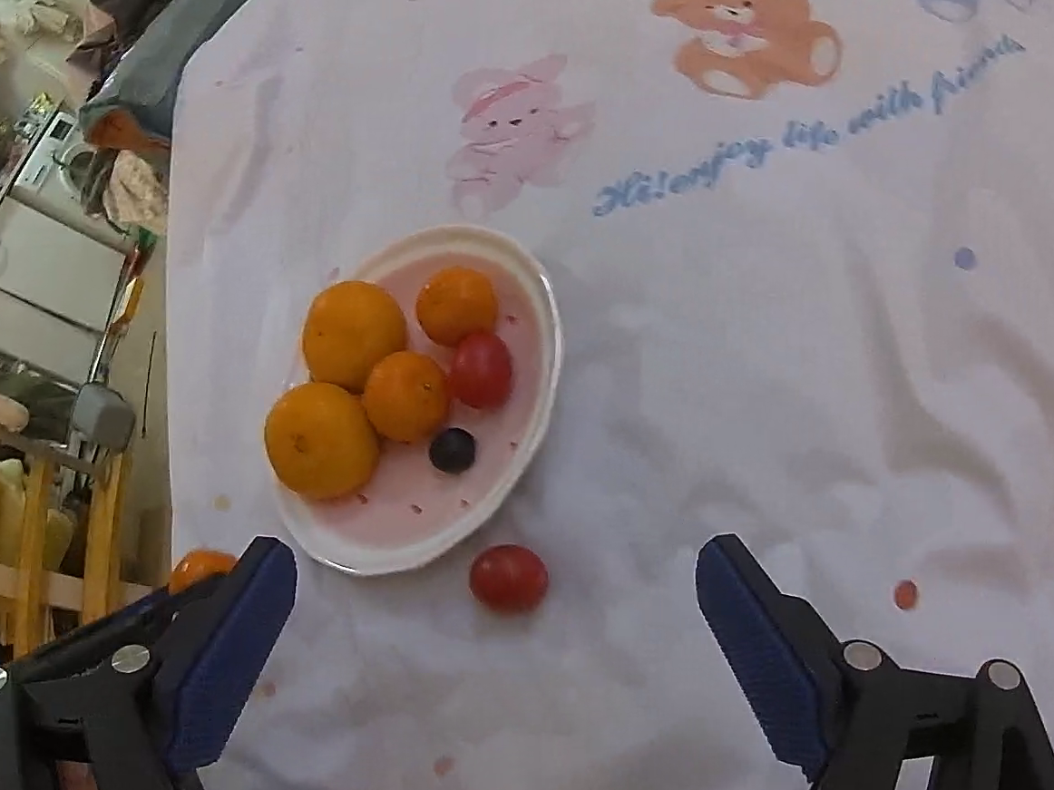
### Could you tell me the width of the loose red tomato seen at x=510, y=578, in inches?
I'd estimate 1.3 in.

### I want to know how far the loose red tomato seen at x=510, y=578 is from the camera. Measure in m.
0.218 m from the camera.

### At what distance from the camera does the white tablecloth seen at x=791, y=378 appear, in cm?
Roughly 19.7 cm.

